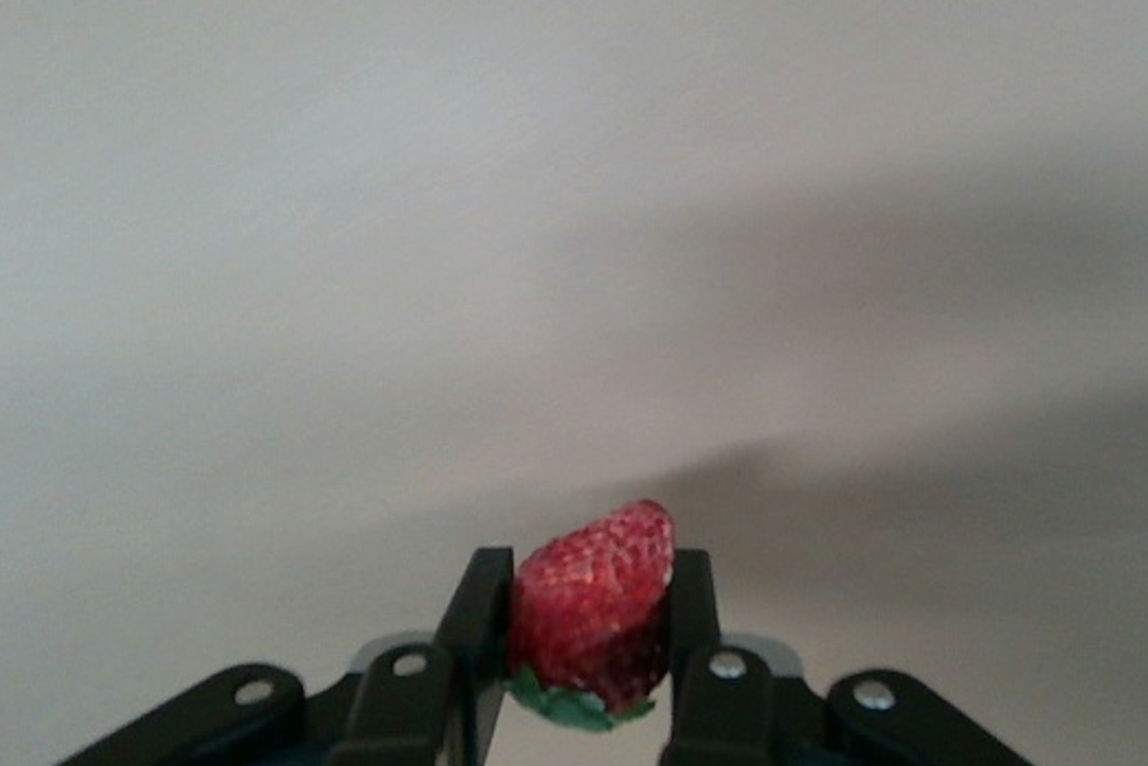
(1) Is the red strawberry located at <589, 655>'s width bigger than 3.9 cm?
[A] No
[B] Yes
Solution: [A]
